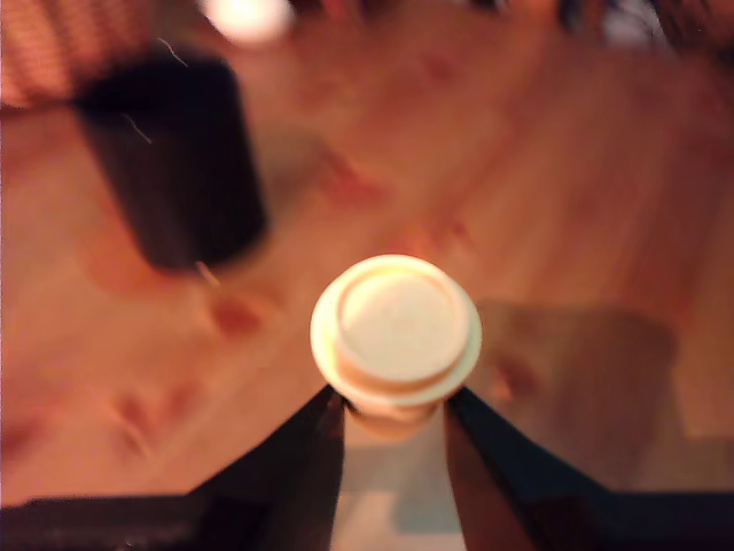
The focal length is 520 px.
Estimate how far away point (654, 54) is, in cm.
51.0
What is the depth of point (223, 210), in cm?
28.4
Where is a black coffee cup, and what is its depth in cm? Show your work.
Position in the image: (177, 194)
Edges: (141, 62), (226, 260)
Size in the image = sqrt((226 - 141)**2 + (260 - 62)**2) = 215 px
Actual size ~ 11.8 cm
Depth = focal length * actual size / size in the image = 520 * 11.8 / 215 = 28.5 cm
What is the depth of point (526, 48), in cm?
51.9
